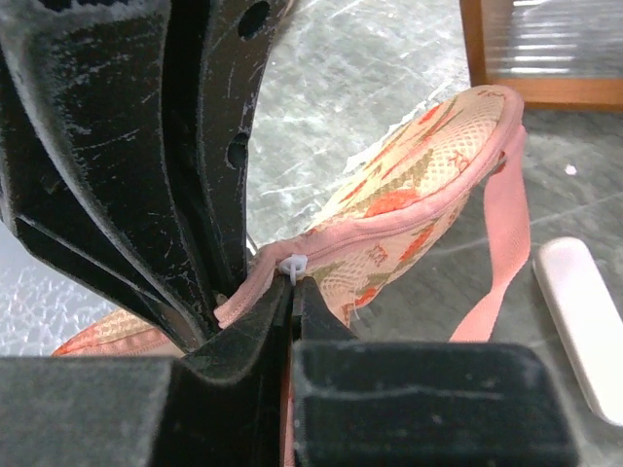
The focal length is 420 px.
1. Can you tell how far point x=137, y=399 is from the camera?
around 1.2 inches
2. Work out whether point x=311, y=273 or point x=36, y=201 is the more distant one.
point x=311, y=273
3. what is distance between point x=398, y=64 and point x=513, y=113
around 8.6 inches
